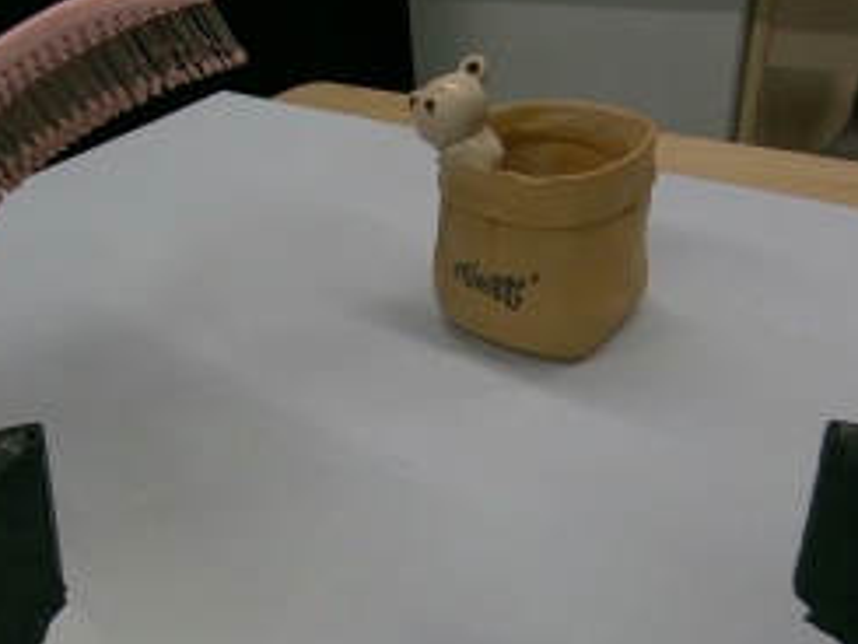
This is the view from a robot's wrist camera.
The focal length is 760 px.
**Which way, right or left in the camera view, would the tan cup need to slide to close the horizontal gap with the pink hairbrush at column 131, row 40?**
left

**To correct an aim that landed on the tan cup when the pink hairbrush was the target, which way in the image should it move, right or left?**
left

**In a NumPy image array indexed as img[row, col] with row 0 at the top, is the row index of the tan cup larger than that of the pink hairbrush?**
yes

